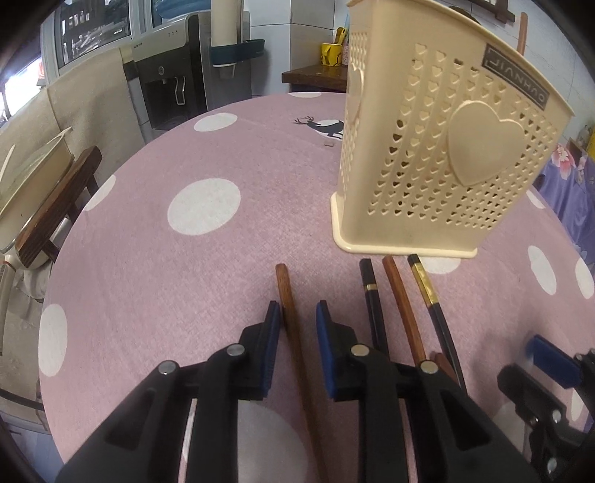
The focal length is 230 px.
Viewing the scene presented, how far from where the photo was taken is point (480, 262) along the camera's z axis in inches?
5.96

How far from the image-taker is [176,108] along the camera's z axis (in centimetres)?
57.9

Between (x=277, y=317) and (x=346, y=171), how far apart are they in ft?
0.310

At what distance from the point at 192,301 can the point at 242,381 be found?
8.1 centimetres

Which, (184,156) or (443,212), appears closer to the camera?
(443,212)

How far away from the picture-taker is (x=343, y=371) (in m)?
0.070

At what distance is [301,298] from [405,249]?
8.2 centimetres

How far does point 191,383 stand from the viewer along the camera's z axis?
2.44 inches

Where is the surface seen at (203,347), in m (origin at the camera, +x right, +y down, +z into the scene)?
(-0.054, 0.056, 0.114)

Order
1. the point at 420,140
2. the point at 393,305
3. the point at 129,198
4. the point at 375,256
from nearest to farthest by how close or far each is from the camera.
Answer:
the point at 420,140
the point at 393,305
the point at 375,256
the point at 129,198

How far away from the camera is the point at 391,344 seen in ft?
0.383

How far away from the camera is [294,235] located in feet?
0.535

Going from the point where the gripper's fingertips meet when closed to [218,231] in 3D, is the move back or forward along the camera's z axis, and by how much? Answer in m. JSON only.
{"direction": "forward", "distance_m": 0.033}

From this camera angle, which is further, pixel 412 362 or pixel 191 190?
pixel 191 190

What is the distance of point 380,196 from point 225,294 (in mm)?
108

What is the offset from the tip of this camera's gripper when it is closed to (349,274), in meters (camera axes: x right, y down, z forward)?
(0.033, -0.019, 0.014)

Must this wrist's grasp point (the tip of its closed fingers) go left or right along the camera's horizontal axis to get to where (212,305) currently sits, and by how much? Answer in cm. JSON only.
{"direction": "left", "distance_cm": 5.2}

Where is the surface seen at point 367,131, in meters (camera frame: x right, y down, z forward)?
(0.030, -0.052, 0.087)

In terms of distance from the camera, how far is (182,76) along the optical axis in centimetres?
45.9

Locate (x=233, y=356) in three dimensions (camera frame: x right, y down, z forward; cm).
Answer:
(-2.4, 3.9, 7.4)

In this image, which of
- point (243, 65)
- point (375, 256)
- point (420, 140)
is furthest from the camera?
point (243, 65)

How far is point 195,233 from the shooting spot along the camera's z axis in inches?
6.37

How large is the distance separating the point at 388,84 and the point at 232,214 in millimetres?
144

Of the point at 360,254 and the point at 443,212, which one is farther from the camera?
the point at 360,254

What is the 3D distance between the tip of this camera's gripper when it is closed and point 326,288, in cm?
2.3

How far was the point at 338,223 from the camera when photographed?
0.162 meters
